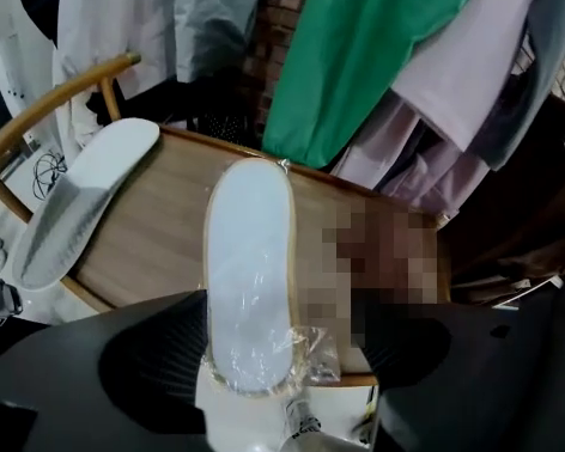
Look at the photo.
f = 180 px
Q: Which is the far one, the surface at x=269, y=141 or the surface at x=212, y=226?
A: surface at x=269, y=141
Q: What is the true 3D distance from the surface at x=320, y=230 to the surface at x=311, y=359, in inches?
A: 5.9
Q: Determine whether the surface at x=286, y=129 is located at a distance greater than 6.9 inches from the camera.
A: yes
Q: Need depth of the surface at x=441, y=158 from the camera. (in inches)
A: 11.0
Q: So is the surface at x=320, y=230 further from the camera than 7 inches, would you say?
A: yes
